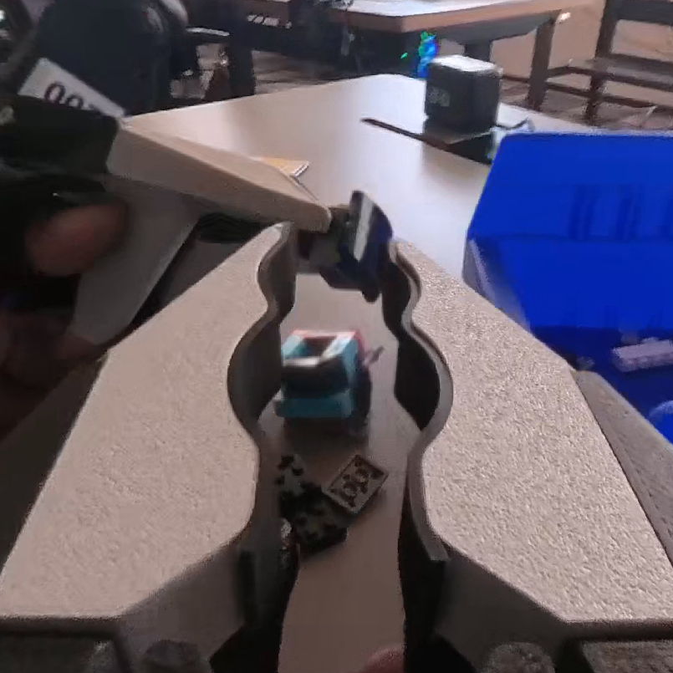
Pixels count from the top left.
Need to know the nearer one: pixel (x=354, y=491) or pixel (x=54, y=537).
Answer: pixel (x=54, y=537)
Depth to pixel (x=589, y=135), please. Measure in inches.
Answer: 12.4 in
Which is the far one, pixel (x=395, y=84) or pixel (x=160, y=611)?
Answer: pixel (x=395, y=84)
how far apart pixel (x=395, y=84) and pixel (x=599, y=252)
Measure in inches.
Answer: 23.1 in
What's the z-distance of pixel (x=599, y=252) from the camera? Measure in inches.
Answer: 13.4 in
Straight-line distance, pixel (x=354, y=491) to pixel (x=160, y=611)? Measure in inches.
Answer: 7.7 in
